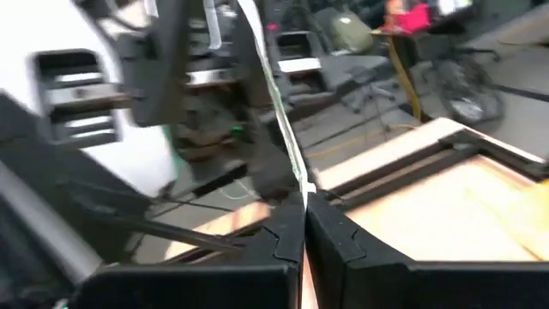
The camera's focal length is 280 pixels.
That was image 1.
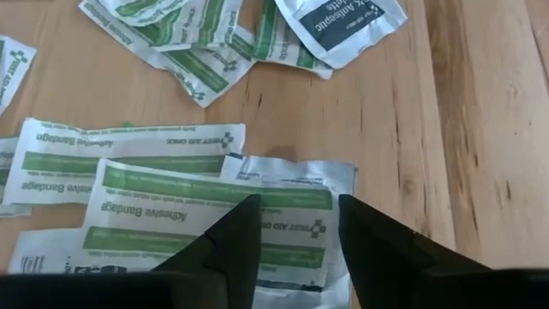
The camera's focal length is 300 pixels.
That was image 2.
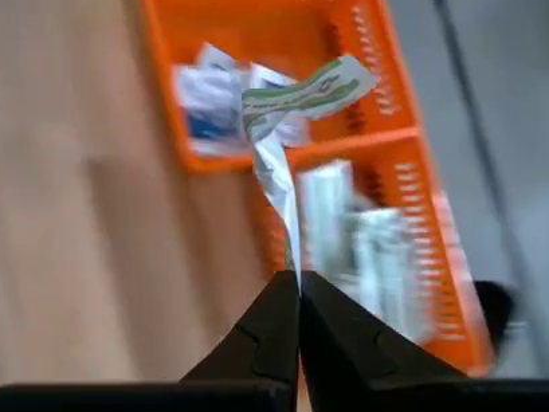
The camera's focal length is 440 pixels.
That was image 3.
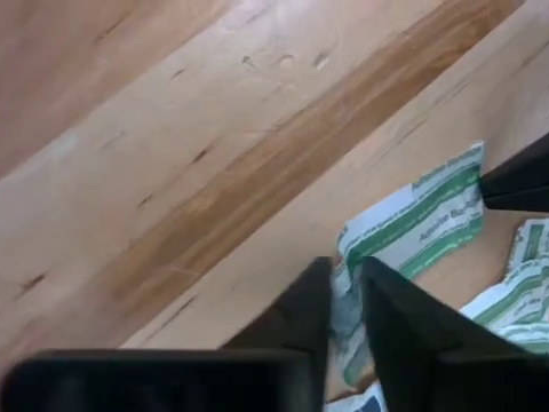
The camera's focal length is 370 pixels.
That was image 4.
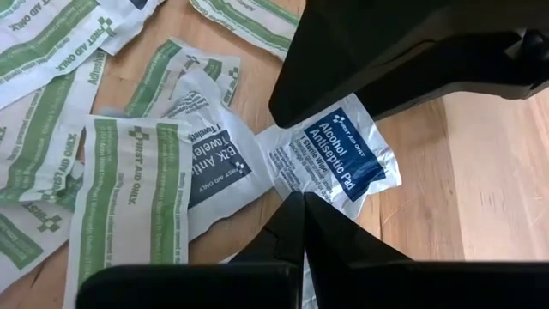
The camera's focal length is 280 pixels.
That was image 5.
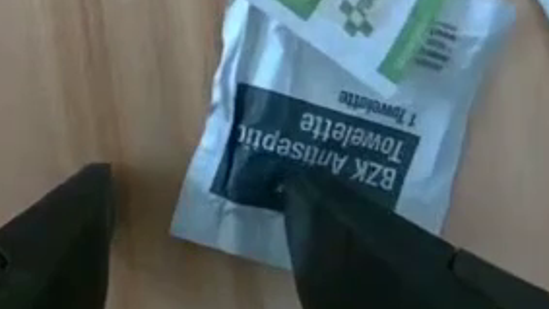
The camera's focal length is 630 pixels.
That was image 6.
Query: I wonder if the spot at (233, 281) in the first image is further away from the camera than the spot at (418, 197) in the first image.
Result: no
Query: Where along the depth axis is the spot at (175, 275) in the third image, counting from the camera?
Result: 24cm
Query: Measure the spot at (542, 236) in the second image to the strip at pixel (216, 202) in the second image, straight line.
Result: 12cm
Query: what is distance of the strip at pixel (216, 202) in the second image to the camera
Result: 11cm
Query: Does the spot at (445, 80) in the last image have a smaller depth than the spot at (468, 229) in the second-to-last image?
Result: yes
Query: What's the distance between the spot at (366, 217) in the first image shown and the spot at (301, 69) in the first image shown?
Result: 37cm
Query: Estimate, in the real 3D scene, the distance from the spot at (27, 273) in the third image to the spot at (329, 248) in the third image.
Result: 15cm
